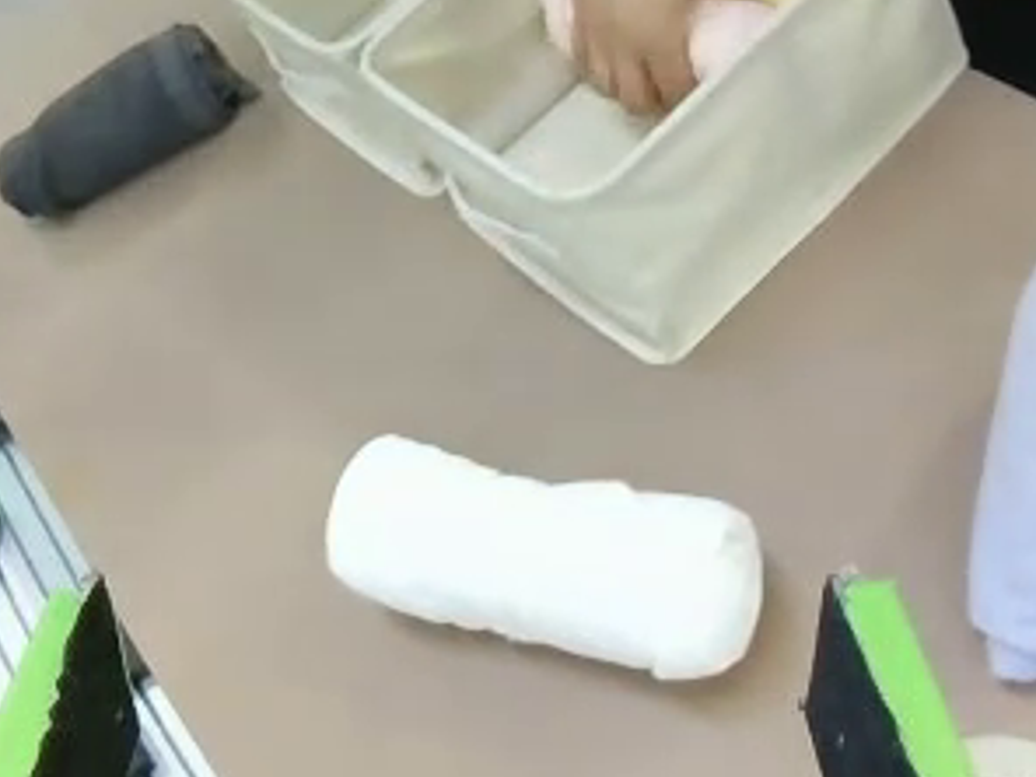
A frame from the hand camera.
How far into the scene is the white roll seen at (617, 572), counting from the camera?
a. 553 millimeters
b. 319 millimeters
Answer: a. 553 millimeters
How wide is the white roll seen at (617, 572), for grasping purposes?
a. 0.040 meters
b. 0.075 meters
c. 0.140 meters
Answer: b. 0.075 meters
